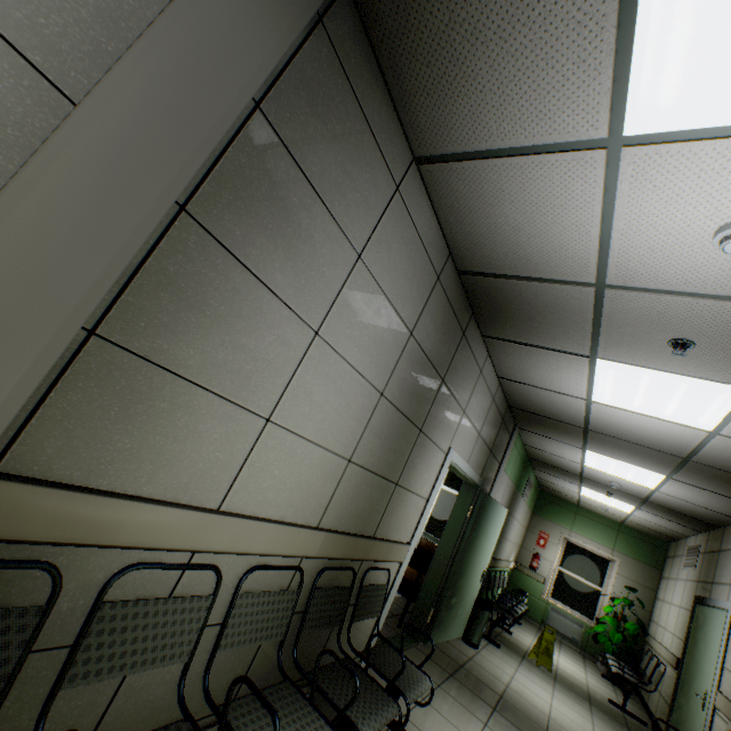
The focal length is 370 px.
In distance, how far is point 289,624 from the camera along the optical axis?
2.08 meters

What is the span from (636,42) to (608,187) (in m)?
0.61

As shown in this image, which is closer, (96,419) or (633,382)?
(96,419)

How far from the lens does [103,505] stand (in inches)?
46.9

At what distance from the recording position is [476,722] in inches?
136

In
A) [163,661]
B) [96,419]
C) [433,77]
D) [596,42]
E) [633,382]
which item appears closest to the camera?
[96,419]

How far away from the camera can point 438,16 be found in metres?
1.44

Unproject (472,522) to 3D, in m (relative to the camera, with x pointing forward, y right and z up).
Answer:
(4.96, 1.45, -2.13)

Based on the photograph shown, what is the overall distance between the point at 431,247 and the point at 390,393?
1.05m

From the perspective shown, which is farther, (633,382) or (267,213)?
(633,382)

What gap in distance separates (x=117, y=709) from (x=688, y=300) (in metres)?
3.43

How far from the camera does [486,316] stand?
3320 millimetres

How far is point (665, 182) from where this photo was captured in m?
1.60

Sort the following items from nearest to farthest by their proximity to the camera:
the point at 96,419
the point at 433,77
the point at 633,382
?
the point at 96,419
the point at 433,77
the point at 633,382

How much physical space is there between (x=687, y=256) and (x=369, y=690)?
9.94ft

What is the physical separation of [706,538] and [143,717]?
28.1 ft

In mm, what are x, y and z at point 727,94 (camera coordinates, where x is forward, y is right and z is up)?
(1258, 1244, 934)

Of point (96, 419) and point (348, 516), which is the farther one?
point (348, 516)

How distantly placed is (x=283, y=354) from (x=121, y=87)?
3.42 ft

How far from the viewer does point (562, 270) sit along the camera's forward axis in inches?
92.9

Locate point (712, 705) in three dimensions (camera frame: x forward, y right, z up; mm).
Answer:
(4316, 4094, -4013)

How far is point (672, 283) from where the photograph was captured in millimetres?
2066

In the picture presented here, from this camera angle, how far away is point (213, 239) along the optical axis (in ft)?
4.32
